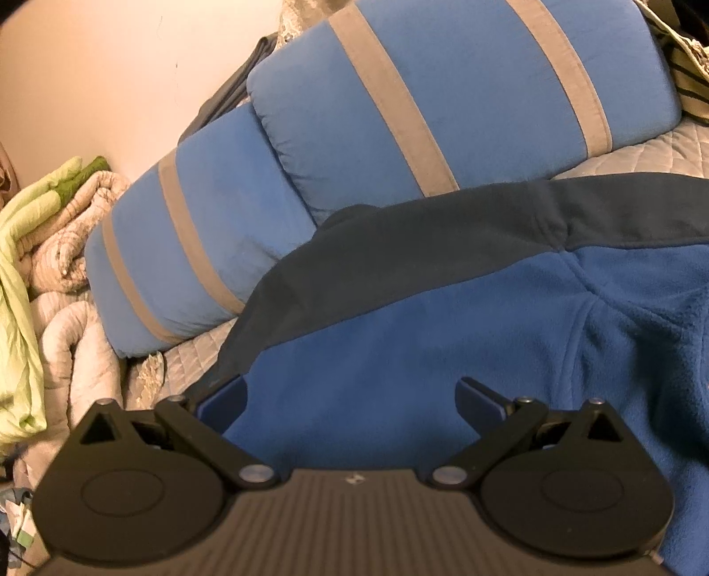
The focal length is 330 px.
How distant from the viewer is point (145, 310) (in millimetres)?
567

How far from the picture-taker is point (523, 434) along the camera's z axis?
70mm

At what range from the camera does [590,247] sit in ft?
0.708

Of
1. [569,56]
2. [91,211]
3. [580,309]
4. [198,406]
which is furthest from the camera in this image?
[91,211]

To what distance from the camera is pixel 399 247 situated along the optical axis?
0.318 metres

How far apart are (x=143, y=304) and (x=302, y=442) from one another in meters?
0.496

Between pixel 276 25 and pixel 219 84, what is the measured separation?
208 mm

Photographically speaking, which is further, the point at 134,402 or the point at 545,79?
the point at 134,402

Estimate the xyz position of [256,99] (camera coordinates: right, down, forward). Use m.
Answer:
(-0.143, -0.294, 0.404)

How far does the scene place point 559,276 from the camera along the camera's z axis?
209 mm

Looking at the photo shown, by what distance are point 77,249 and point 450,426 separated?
888 millimetres

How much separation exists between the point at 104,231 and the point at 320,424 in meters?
0.615

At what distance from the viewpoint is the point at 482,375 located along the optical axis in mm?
207

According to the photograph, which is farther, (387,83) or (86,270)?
(86,270)

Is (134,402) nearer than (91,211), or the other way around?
(134,402)

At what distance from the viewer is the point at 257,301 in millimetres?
406

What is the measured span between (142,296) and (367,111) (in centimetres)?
52.0

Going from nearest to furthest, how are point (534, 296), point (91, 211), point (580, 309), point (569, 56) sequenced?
point (580, 309) < point (534, 296) < point (569, 56) < point (91, 211)

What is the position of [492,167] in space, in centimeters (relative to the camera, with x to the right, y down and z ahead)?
(16.4, -16.3, 35.5)

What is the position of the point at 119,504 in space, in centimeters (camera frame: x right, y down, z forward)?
(-4.2, 3.6, 4.0)

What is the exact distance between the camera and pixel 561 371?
172mm

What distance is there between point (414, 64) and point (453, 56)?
48 millimetres

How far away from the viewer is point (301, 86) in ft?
1.219
